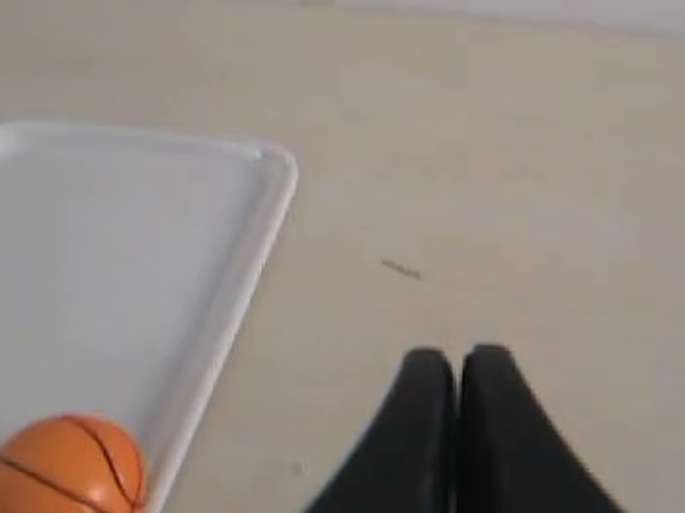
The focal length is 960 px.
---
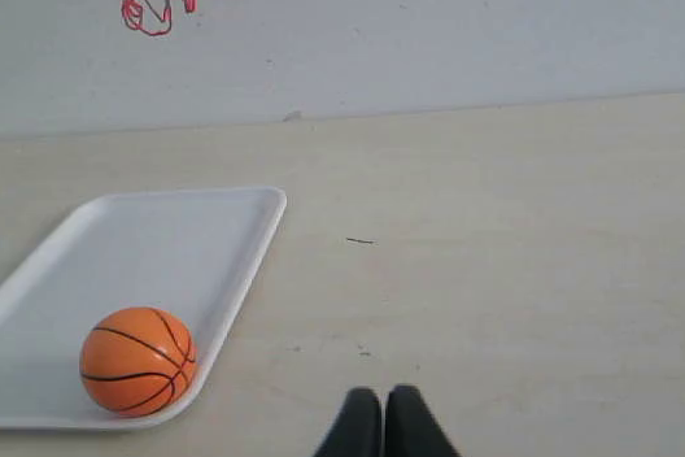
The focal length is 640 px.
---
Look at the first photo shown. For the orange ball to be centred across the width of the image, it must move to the right.
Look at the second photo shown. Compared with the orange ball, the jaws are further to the right in the image.
